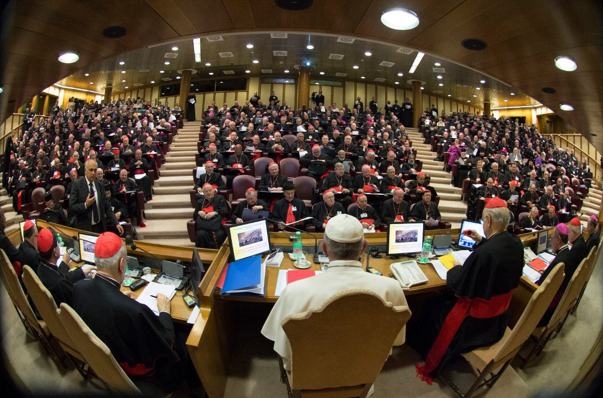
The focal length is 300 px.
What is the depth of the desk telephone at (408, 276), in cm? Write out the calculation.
Edges: (389, 266), (428, 280)
Actual size across the line of sight ≈ 35.7 cm
Apparent size = √((428 - 389)² + (280 - 266)²) = 41 px
Distance from the camera = focal length × actual size / apparent size = 300 × 35.7 / 41 = 261.2 cm
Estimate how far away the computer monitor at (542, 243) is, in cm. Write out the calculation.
Edges: (543, 229), (541, 252)
Actual size across the line of sight ≈ 28.5 cm
Apparent size = √((543 - 541)² + (252 - 229)²) = 23 px
Distance from the camera = focal length × actual size / apparent size = 300 × 28.5 / 23 = 371.7 cm
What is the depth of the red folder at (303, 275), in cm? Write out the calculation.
Edges: (286, 280), (315, 271)
Actual size across the line of sight ≈ 25.7 cm
Apparent size = √((315 - 286)² + (280 - 271)²) = 30 px
Distance from the camera = focal length × actual size / apparent size = 300 × 25.7 / 30 = 257.0 cm
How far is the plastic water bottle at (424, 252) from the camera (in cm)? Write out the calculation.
Edges: (430, 236), (422, 263)
Actual size across the line of sight ≈ 29.4 cm
Apparent size = √((430 - 422)² + (263 - 236)²) = 28 px
Distance from the camera = focal length × actual size / apparent size = 300 × 29.4 / 28 = 315.0 cm
